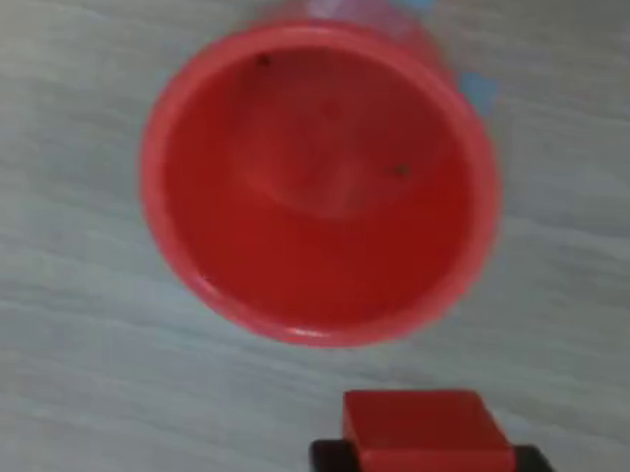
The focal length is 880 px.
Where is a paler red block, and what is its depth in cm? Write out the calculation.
Position in the image: (434, 453)
Edge pixels: (360, 462), (514, 462)
Apparent size = 514 - 360 = 154 px
Physical size ≈ 2.4 cm
Distance from the camera = focal length × physical size / apparent size = 880 × 2.4 / 154 = 13.7 cm
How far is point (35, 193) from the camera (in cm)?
33.8
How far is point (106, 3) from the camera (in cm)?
30.1
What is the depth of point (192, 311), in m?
0.348
